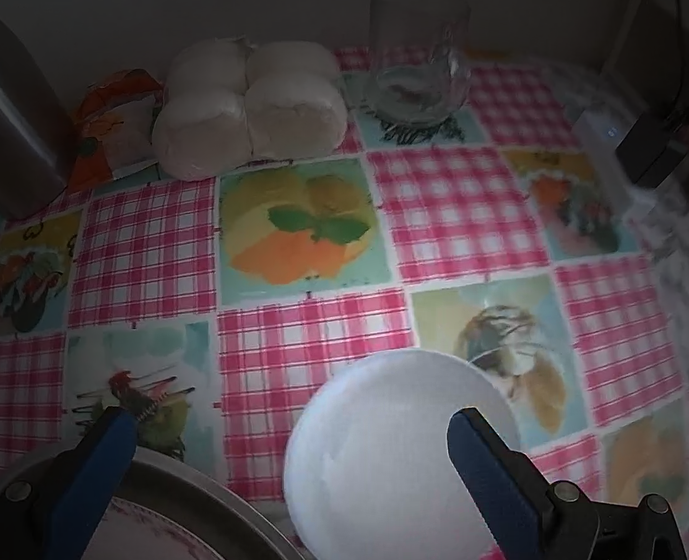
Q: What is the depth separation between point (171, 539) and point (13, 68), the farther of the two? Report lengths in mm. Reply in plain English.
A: The camera's distance to point (13, 68) is greater than its distance to point (171, 539) by 46 millimetres.
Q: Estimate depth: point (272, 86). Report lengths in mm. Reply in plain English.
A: The distance from the camera to point (272, 86) is 241 millimetres.
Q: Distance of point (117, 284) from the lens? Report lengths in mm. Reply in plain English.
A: From the lens, point (117, 284) is about 244 millimetres away.
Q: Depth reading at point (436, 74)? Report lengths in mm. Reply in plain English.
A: Point (436, 74) sits 261 millimetres from the camera.
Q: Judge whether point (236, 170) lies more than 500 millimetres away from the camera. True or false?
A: False
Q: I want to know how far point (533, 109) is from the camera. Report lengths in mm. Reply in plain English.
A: Point (533, 109) has a depth from the camera of 347 millimetres.
